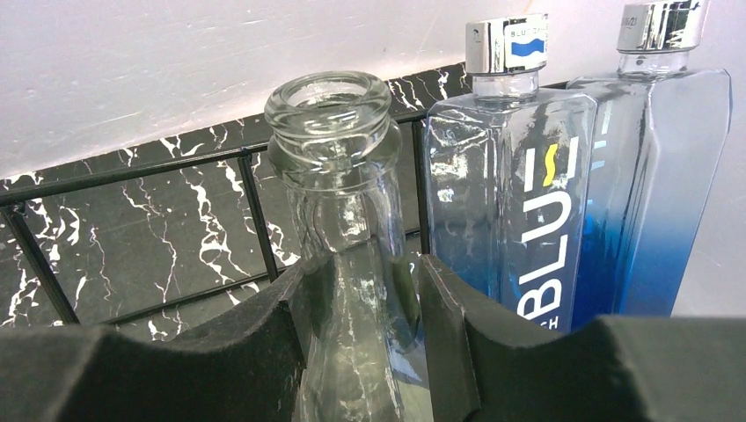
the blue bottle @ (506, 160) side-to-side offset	Right 5.7 centimetres.
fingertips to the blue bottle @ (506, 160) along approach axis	3.5 centimetres.
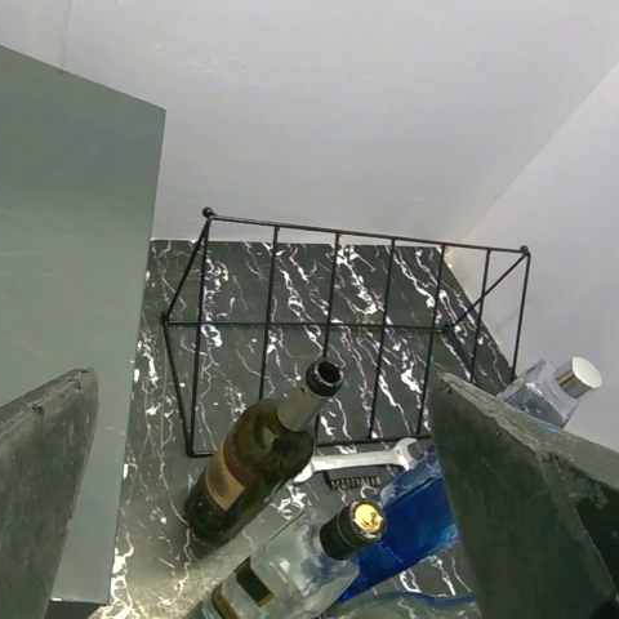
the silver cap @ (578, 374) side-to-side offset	Right 27.9 centimetres.
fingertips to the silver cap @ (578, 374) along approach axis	19.4 centimetres.
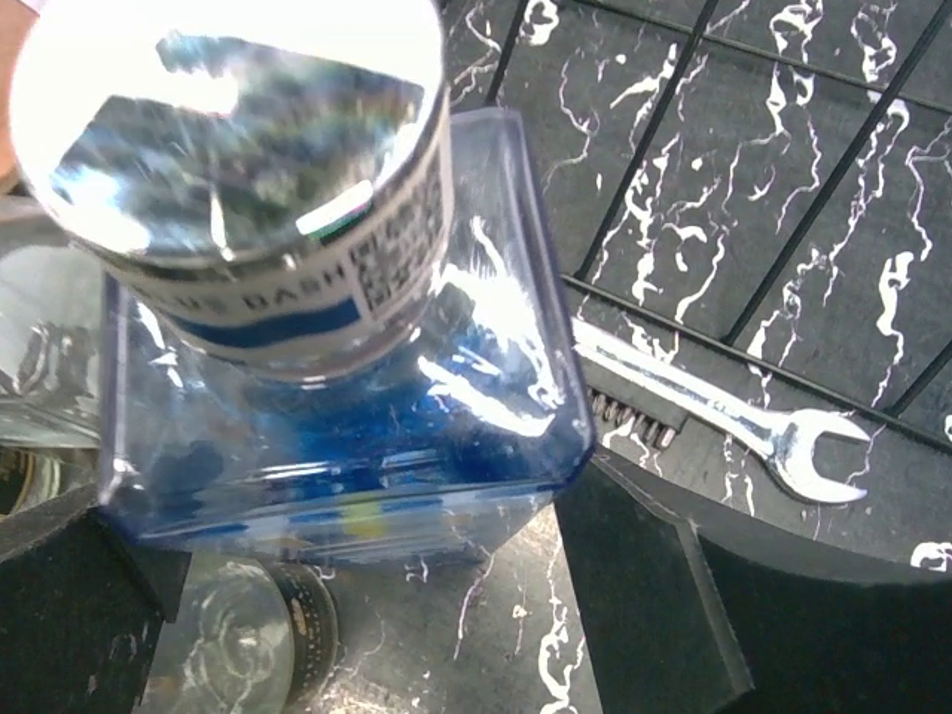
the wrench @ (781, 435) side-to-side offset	Right 20.3 centimetres.
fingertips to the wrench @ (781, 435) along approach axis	9.6 centimetres.
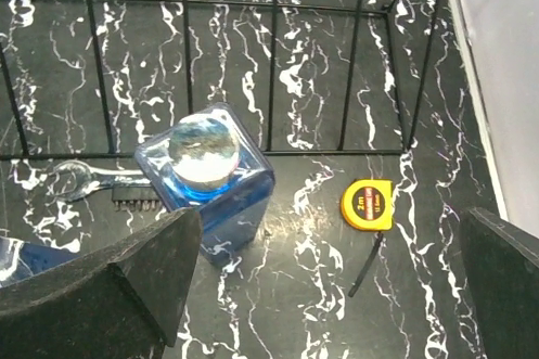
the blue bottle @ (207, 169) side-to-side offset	Left 5.7 centimetres.
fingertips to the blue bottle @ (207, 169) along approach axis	5.6 centimetres.
